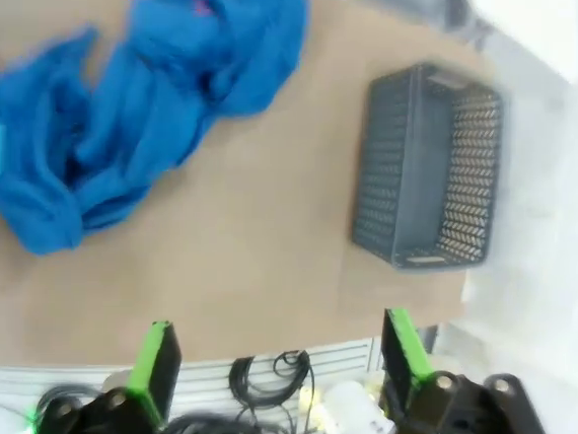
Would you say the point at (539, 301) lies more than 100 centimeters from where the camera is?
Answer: Yes.
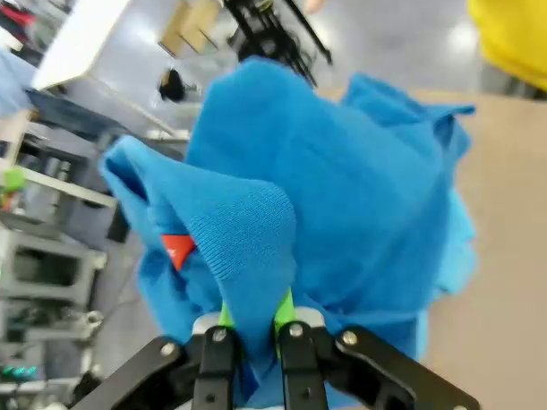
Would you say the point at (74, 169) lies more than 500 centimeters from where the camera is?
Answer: No.
